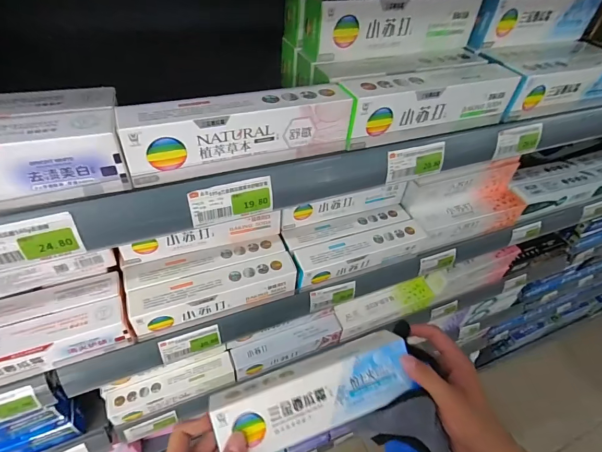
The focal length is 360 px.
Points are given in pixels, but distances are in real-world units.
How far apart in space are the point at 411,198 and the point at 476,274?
0.374 meters

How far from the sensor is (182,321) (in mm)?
474

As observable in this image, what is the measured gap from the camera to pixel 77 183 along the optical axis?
288 millimetres

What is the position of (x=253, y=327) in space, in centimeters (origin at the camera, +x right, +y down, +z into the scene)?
(-9.2, 19.5, 68.5)

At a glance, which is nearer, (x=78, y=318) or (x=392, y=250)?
(x=78, y=318)

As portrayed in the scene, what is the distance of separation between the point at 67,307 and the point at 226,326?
28.3 cm

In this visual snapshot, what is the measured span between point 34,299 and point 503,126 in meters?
0.629

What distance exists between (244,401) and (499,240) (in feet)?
2.026

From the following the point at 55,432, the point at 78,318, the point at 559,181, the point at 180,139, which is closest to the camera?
the point at 180,139

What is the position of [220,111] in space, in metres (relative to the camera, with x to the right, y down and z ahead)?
(-0.069, -0.098, 0.305)

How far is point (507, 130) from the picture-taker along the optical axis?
17.85 inches

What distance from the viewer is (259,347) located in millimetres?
684

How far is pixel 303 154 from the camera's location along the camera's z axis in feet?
1.186

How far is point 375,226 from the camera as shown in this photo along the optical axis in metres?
0.582

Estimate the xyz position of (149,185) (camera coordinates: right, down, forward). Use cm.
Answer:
(-13.4, -3.6, 31.6)

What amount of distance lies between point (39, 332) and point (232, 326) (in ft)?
1.042

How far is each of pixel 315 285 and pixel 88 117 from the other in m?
0.367

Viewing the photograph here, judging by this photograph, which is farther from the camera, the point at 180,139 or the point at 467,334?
the point at 467,334

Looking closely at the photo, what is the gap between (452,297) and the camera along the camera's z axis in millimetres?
869

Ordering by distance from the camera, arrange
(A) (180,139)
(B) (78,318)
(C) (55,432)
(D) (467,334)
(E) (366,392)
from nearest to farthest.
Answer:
(A) (180,139)
(E) (366,392)
(B) (78,318)
(C) (55,432)
(D) (467,334)

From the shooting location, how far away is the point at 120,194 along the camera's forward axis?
1.012 ft

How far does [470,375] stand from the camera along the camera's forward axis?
15.13 inches

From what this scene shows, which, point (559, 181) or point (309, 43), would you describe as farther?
point (559, 181)
